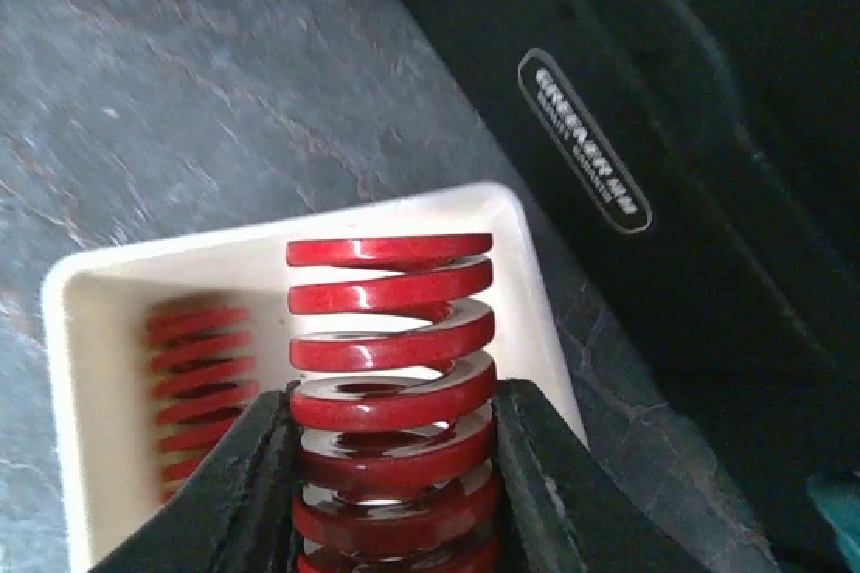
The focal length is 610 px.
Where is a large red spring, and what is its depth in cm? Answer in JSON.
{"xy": [398, 500], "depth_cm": 7.7}
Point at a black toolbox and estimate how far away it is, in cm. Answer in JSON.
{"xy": [652, 11], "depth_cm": 12.0}
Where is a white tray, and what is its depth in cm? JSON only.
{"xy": [100, 291], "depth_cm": 13.7}
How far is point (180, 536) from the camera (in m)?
0.05
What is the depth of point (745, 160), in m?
0.12
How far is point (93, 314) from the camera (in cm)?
13.8
